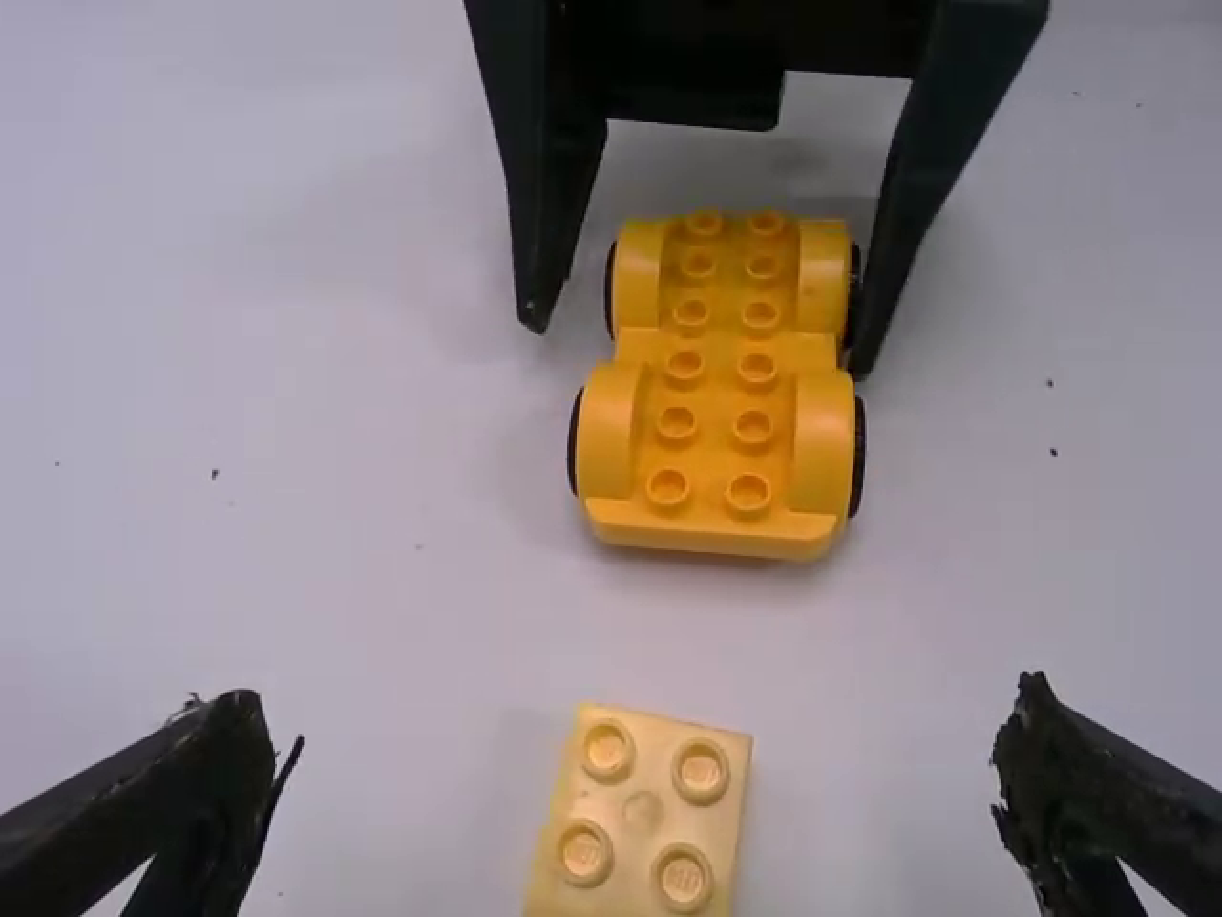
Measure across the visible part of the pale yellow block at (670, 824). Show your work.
Real size ≈ 3.2 cm
Endpoints: (548, 808), (739, 833)
Size in pixels = √((739 − 548)² + (833 − 808)²) = 193 px
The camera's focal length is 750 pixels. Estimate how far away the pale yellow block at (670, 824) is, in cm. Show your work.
Distance = focal length × real size / size in pixels = 750 × 3.2 / 193 = 12.4 cm
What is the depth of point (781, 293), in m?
0.179
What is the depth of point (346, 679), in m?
0.161
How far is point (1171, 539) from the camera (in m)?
0.158
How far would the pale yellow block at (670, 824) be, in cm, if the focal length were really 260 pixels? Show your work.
Distance = focal length × real size / size in pixels = 260 × 3.2 / 193 = 4.3 cm
